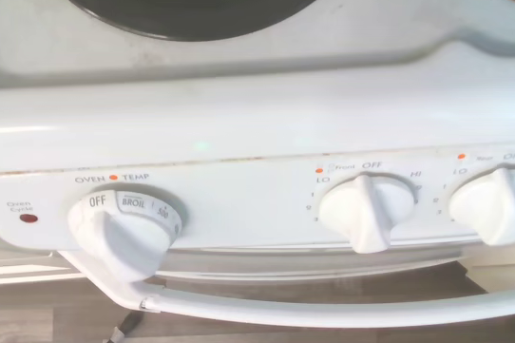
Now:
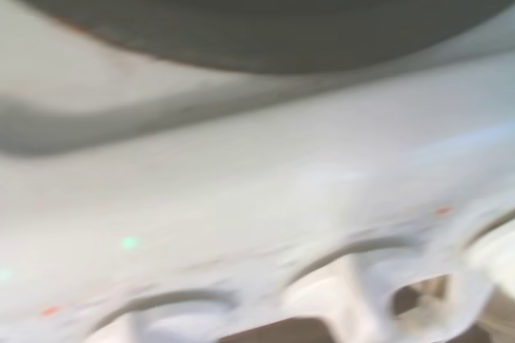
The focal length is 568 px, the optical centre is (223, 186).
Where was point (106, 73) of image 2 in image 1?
out of view
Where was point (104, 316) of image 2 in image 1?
[479, 172]
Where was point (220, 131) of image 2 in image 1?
out of view
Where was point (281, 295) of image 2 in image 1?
out of view
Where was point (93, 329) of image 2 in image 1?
[465, 181]
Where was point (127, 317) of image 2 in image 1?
[500, 172]
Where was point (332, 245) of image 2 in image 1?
out of view
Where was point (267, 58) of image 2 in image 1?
out of view
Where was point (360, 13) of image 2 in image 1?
out of view
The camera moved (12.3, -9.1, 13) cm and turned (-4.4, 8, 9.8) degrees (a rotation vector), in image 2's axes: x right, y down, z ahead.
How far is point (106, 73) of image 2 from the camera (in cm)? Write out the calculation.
Same point in image 1: out of view, so can't triangulate
Depth by eye ~ 15.3 cm
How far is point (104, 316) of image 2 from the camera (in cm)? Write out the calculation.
Same point in image 1: (479, 172)
Lens distortion: small
With the camera's turn undone = (479, 172) rotated by (4.4, -8, -9.8) degrees = (381, 95)
Parallax in x = 381 - 104 = 277 px
Pixels from centre = 381 - 223 = 158 px
Depth = (focal length * move right - pixels from centre * move ahead) / parallax = (568 * 12.3 - 158 * 13) / 277 = (6986.4 - 2054) / 277 = 4932.4 / 277 = 17.8 cm
